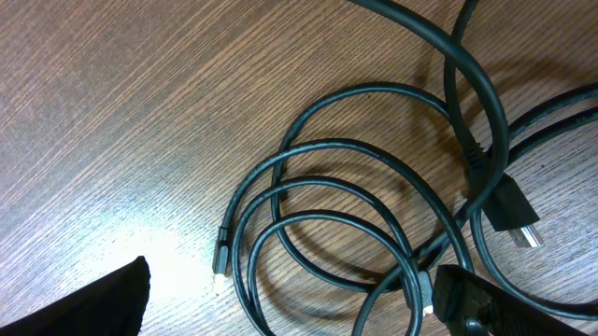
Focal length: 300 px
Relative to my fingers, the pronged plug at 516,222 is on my right.
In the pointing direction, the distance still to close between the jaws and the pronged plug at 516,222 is 3.8 cm.
